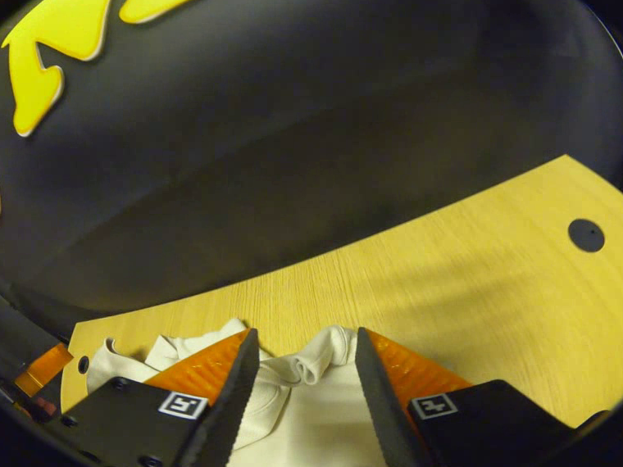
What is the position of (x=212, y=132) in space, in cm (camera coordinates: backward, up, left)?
(-21.6, 10.6, 9.2)

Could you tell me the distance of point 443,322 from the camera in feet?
0.684

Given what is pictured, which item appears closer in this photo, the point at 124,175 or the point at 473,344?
the point at 473,344

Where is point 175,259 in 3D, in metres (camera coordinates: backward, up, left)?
(-0.321, -0.041, 0.183)

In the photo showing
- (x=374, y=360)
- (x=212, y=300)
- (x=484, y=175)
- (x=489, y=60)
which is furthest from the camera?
(x=212, y=300)

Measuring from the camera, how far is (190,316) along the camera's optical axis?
0.338 meters

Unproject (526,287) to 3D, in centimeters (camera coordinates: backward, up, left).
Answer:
(-18.9, -6.1, -21.0)

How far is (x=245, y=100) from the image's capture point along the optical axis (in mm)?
199

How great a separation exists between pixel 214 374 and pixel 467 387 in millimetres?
101

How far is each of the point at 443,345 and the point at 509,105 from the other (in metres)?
0.306

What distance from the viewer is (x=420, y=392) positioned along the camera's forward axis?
76 mm

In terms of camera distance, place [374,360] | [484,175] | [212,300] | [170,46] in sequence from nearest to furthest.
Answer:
[374,360], [170,46], [484,175], [212,300]

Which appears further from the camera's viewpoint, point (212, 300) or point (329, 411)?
point (212, 300)

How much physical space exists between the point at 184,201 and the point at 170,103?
12.1cm

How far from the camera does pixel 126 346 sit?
13.10 inches

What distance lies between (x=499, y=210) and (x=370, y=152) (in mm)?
190

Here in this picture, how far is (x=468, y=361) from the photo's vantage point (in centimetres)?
16.8

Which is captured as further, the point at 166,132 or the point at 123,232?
the point at 123,232

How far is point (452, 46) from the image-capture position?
0.167 meters

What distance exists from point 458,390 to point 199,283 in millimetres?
363

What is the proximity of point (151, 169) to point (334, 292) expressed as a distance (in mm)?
251

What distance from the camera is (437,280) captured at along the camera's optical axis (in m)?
0.244

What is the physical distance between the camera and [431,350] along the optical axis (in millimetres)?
193
